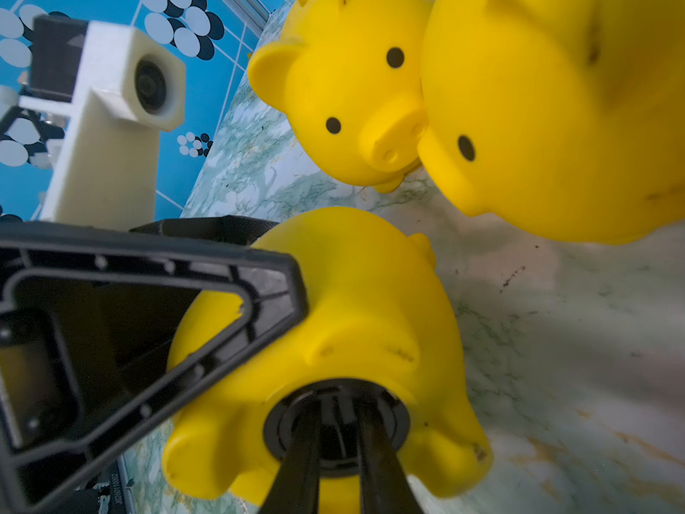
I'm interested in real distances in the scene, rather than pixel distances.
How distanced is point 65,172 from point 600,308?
0.21m

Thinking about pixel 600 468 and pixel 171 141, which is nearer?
pixel 600 468

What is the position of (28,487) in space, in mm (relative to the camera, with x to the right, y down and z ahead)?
(-73, 50, 67)

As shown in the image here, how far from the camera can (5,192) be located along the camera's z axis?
43.6 cm

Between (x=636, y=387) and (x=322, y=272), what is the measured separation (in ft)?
0.36

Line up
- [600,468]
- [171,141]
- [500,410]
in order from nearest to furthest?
[600,468] → [500,410] → [171,141]

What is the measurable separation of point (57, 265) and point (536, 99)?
4.60 inches

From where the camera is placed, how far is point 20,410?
0.215ft

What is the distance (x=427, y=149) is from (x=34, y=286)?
125mm

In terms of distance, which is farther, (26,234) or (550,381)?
(550,381)

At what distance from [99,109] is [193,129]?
21.47 inches

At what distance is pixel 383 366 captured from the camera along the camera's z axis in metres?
0.07

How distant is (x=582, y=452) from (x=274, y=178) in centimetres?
29.8

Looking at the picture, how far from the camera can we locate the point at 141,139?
13.2 cm

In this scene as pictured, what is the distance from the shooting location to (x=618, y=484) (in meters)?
0.10

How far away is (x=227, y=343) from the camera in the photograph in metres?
0.07

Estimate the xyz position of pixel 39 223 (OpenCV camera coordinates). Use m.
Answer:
(-0.073, -0.007, 0.068)

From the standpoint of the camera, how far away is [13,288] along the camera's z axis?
65mm

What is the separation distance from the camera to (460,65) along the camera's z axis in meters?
0.08

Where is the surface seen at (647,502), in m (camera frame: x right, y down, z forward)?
(0.091, 0.069, 0.093)

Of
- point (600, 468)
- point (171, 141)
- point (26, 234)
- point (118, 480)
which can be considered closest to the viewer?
point (26, 234)

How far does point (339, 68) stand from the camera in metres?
0.13

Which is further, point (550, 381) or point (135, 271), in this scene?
point (550, 381)
